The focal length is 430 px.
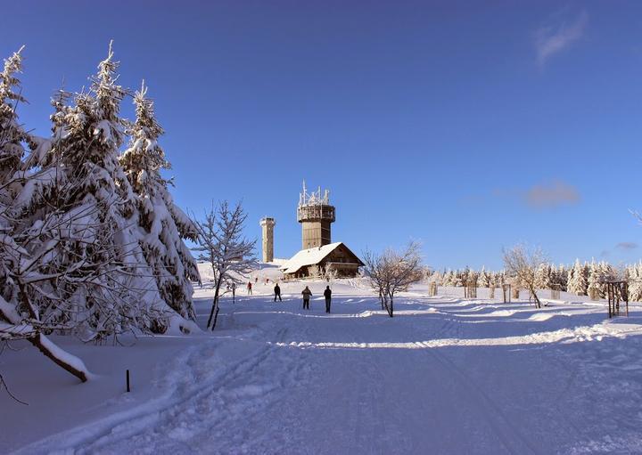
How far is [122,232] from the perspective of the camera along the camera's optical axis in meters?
14.9

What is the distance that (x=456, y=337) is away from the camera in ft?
54.2

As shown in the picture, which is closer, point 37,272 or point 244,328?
point 37,272

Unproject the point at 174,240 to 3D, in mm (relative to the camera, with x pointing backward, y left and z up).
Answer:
(-19047, 6498, -593)

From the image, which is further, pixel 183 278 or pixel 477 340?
pixel 183 278

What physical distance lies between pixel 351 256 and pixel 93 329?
65.8 m

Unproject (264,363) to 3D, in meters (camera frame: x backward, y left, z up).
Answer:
(-11.47, 1.51, -3.64)

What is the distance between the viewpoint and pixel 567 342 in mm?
13828

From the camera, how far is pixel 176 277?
1844 centimetres

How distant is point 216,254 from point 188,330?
4.42 metres

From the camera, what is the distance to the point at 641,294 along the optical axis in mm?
69438

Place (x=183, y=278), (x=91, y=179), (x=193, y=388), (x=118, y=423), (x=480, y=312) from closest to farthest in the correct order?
(x=118, y=423) → (x=193, y=388) → (x=91, y=179) → (x=183, y=278) → (x=480, y=312)

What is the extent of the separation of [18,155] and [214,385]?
10944 millimetres

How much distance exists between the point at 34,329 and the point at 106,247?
2377mm

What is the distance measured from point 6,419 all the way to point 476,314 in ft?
81.5

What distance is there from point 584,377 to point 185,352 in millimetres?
9353

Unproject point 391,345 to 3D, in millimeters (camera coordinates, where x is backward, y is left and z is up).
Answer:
(-14594, -2406, -3995)

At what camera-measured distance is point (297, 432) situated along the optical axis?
256 inches

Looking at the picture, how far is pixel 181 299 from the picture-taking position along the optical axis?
18703mm

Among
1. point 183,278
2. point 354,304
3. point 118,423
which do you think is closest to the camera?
point 118,423

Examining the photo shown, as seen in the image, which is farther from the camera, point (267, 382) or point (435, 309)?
point (435, 309)

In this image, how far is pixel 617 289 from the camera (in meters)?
21.2

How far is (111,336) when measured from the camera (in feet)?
45.8
